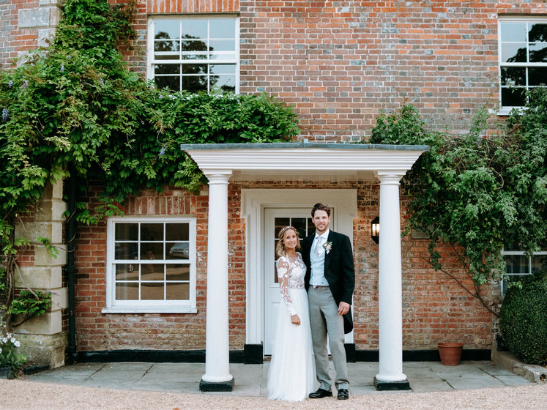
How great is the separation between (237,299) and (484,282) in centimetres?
348

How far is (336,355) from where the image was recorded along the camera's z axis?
18.2 feet

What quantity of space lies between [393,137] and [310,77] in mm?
1624

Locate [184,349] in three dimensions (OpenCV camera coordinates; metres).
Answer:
(-1.31, 2.13, 7.54)

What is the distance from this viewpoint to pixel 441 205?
23.0 feet

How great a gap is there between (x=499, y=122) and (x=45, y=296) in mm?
7021

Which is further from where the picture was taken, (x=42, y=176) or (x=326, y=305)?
(x=42, y=176)

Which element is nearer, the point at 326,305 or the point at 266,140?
the point at 326,305

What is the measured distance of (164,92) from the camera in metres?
7.42

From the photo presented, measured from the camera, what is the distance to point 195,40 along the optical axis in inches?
313

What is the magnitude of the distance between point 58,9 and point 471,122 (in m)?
6.32

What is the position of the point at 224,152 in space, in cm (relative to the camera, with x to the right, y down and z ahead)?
(-56, -61, 591)

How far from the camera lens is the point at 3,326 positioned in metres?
7.27

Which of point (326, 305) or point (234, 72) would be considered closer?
point (326, 305)

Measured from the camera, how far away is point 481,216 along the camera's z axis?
6.69 meters

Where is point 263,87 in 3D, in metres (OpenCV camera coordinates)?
(-0.14, -1.77, 7.66)

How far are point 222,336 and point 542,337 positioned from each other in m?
3.98

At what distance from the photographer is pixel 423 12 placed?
24.9ft

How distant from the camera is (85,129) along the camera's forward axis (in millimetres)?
6957

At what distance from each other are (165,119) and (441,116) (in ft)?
13.3

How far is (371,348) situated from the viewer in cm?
744
